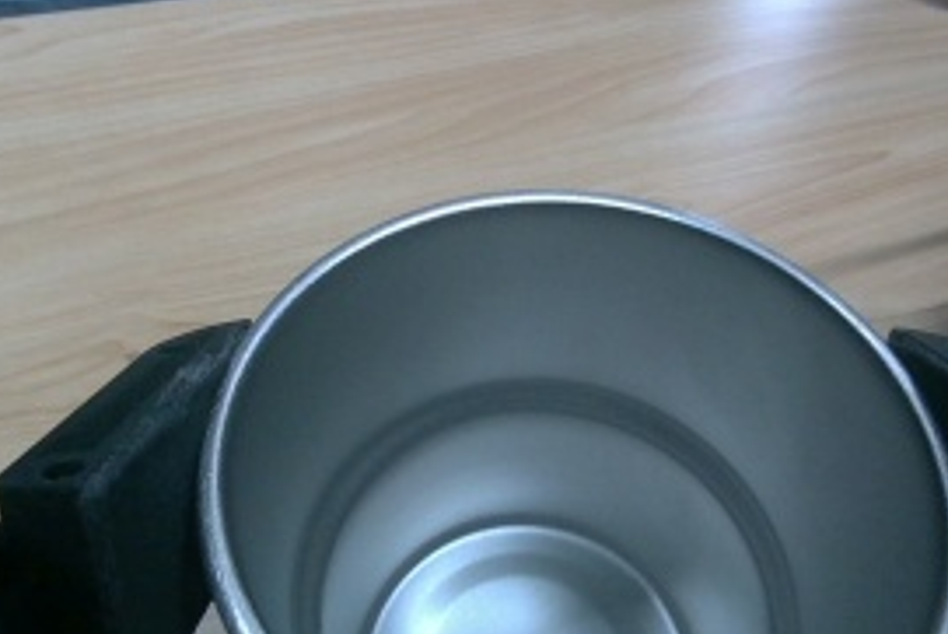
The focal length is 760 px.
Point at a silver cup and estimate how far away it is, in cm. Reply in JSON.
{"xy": [578, 509], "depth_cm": 12.2}
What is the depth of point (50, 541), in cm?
6.4
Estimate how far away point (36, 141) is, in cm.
25.9
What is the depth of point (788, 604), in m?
0.093
